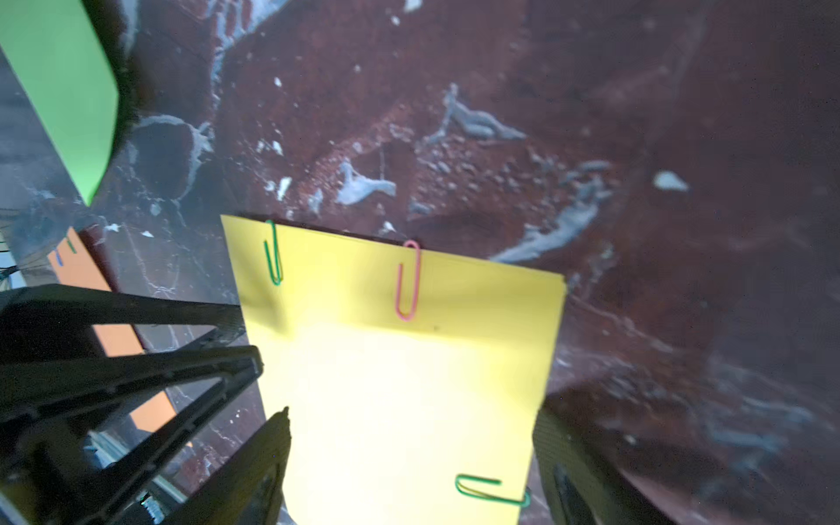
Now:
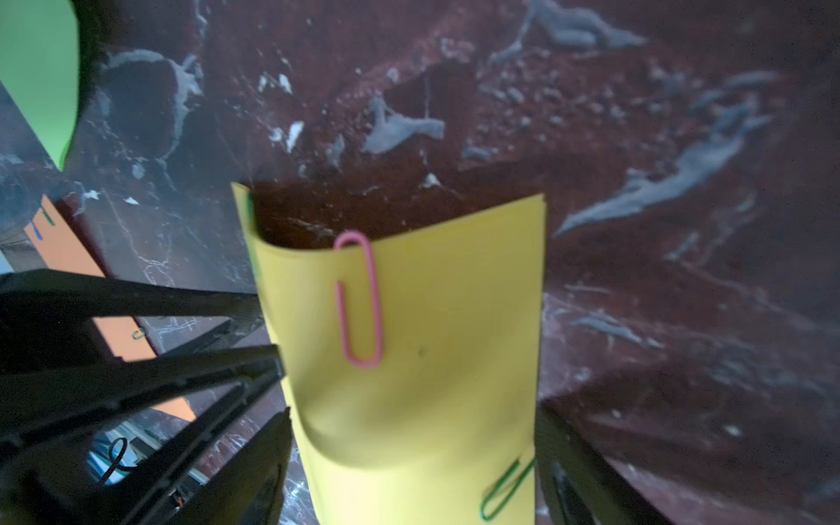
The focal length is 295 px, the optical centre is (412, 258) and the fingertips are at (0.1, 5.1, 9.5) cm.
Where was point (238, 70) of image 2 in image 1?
[242, 136]
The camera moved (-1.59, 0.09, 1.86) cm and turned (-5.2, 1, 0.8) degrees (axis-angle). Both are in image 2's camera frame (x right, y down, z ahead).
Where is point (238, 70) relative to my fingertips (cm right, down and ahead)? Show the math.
Match in image 1: (242, 136)
Lens distortion: small
With the camera's turn undone = (242, 136) rotated by (5.2, -1, -0.8) degrees = (226, 104)
Disparity in y = 104 − 70 = 34 px
Pixels from centre = 104 − 258 = -154 px
Depth = (focal length × move down − pixels from centre × move ahead) ÷ disparity = (295 × 0.09 − (-154) × 1.86) ÷ 34 = (26.55 − (-286.44)) ÷ 34 = 312.99 ÷ 34 = 9.2 cm
Right of the camera ≈ -5.4 cm
Down from the camera ≈ -5.5 cm
Offset = (right, down, depth) − fingertips = (-5.4, -5.5, 9.2) − (0.1, 5.1, 9.5) = (-5.5, -10.6, -0.3) cm
Between the fingers? no
